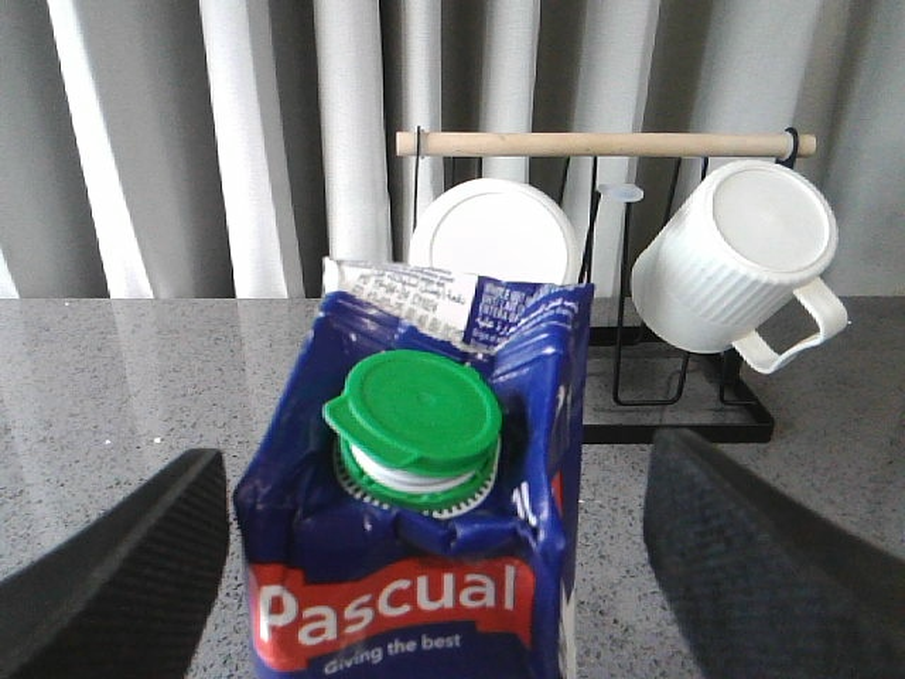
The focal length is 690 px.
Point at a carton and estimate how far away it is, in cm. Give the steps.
Pixel: (426, 538)
Edges: (248, 467), (578, 483)
Size in the image = sqrt((578 - 248)**2 + (483 - 467)**2) = 330 px
Real size ~ 6.2 cm
Distance = focal length * real size / size in the image = 690 * 6.2 / 330 = 13.0 cm
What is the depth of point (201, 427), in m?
0.437
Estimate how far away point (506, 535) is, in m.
0.120
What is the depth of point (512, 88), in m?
0.528
